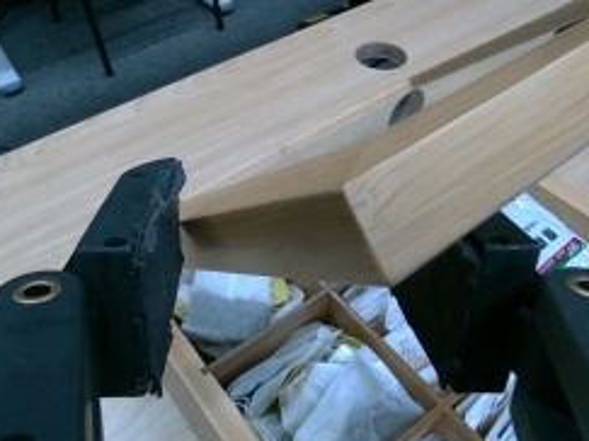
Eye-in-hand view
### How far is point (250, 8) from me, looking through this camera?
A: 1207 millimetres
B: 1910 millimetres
B

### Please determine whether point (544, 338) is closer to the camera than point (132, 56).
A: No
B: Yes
B

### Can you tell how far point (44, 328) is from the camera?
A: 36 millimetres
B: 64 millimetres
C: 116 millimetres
B

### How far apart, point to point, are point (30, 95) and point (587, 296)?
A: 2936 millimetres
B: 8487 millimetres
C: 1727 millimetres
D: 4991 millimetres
C

